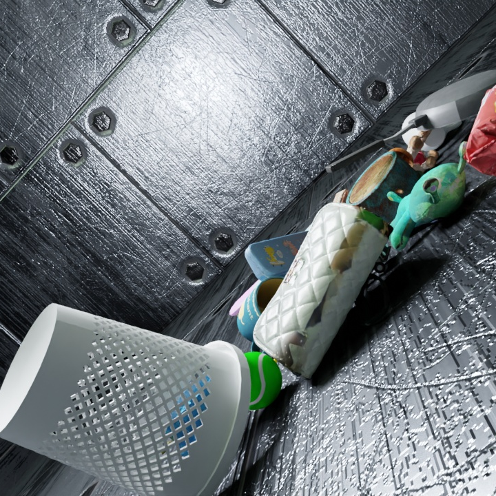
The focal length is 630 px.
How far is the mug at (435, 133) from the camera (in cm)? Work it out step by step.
Edge pixels: (405, 118), (458, 127)
Physical size ≈ 10.0 cm
Size in the image = √((458 - 405)² + (127 - 118)²) = 54 px
Distance from the camera = focal length × physical size / size in the image = 630 × 10.0 / 54 = 116.7 cm
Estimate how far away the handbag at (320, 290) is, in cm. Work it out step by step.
Edge pixels: (364, 209), (279, 363)
Physical size ≈ 20.1 cm
Size in the image = √((364 - 279)² + (363 - 209)²) = 176 px
Distance from the camera = focal length × physical size / size in the image = 630 × 20.1 / 176 = 71.9 cm
